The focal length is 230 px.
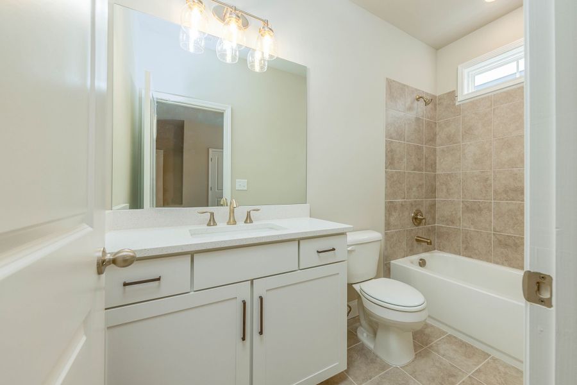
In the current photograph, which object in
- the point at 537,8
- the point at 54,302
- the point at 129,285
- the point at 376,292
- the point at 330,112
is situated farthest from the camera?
the point at 330,112

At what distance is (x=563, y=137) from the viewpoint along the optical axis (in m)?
0.36

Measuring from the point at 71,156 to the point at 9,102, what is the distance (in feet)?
0.59

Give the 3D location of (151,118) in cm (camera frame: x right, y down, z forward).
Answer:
(-77, -42, 129)

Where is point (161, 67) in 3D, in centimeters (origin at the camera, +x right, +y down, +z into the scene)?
(-71, -70, 129)

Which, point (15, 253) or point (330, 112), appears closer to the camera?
point (15, 253)

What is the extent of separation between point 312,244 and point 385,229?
128cm

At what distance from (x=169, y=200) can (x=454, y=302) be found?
217cm

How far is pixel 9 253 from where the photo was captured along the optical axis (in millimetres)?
211

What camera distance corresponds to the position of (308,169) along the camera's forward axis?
1770mm

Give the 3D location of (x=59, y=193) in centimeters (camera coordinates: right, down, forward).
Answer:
(-32, 0, 32)

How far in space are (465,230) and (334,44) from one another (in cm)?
220

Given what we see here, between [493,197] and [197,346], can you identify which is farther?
[493,197]

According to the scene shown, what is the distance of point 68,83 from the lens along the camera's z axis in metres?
0.35

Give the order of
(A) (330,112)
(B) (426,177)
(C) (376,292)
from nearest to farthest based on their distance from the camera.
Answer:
(C) (376,292)
(A) (330,112)
(B) (426,177)

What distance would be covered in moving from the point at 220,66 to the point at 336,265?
1393 mm

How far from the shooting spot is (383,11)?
2.07m

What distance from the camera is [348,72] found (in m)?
1.97

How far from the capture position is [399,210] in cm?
228

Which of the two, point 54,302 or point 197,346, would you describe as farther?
point 197,346

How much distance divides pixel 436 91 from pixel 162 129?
2.85 m

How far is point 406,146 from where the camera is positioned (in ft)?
7.69

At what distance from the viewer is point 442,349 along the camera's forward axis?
1.64 metres
